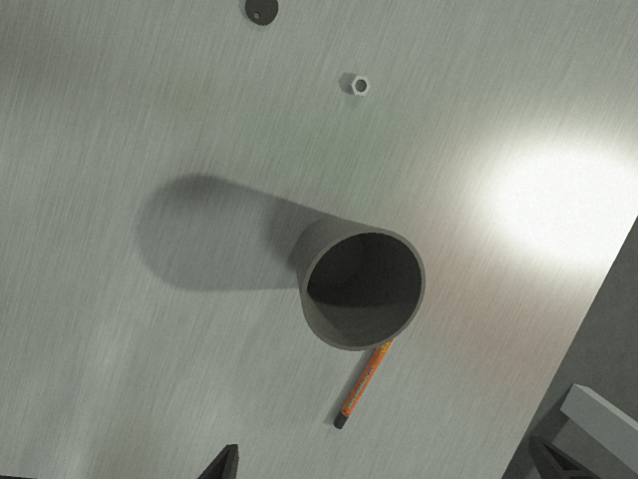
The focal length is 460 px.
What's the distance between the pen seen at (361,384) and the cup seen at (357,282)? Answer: 3.9 inches
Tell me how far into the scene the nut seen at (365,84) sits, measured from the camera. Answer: 12.9 inches
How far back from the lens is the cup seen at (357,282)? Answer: 14.2 inches
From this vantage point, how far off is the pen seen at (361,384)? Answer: 15.6 inches
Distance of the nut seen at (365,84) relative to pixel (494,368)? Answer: 11.6 inches
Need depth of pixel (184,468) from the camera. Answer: 15.1 inches
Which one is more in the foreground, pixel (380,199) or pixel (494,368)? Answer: pixel (380,199)
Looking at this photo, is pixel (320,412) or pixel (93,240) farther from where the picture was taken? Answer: pixel (320,412)
